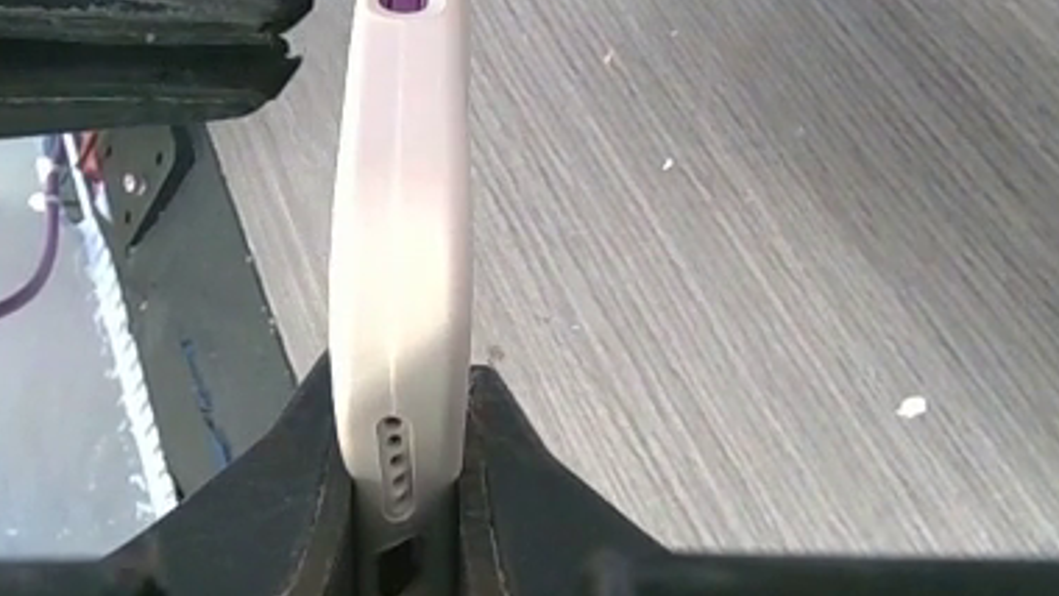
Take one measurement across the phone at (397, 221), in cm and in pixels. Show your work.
Actual size: about 1.1 cm
Edge pixels: (333, 221), (469, 221)
Size in pixels = 469 - 333 = 136 px
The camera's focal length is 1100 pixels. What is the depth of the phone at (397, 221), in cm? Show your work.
Distance from the camera = focal length * actual size / size in pixels = 1100 * 1.1 / 136 = 8.9 cm
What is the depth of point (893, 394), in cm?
21.3
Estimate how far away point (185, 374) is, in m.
0.450
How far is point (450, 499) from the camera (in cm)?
10.0
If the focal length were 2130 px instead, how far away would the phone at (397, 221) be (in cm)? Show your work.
Distance from the camera = focal length * actual size / size in pixels = 2130 * 1.1 / 136 = 17.2 cm
